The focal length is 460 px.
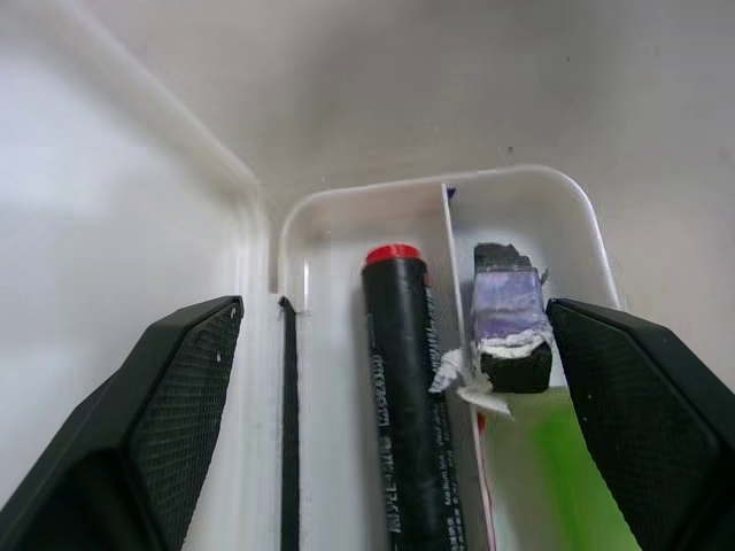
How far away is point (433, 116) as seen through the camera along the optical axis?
0.499 ft

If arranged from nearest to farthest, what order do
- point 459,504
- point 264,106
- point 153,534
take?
point 153,534
point 459,504
point 264,106

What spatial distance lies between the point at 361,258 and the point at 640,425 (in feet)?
0.29

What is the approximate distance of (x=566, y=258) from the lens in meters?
0.13

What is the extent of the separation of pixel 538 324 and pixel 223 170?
0.348 ft

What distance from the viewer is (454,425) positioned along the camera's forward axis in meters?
0.12

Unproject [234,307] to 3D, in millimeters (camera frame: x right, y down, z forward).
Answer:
(-29, 7, 98)

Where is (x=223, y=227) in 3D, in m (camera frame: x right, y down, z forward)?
(-0.046, -0.016, 0.146)

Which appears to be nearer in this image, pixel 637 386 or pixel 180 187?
pixel 637 386

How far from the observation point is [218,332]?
0.09 meters

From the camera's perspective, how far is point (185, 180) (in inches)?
5.58

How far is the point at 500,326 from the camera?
0.333 ft

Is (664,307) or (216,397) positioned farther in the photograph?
(664,307)

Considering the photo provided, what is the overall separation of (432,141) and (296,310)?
0.07 meters

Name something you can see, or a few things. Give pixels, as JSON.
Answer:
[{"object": "green highlighter", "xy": [562, 482]}]

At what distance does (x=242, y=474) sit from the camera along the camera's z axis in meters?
0.12

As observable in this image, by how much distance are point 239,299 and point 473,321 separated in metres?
0.06

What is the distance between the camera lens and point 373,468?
0.12m
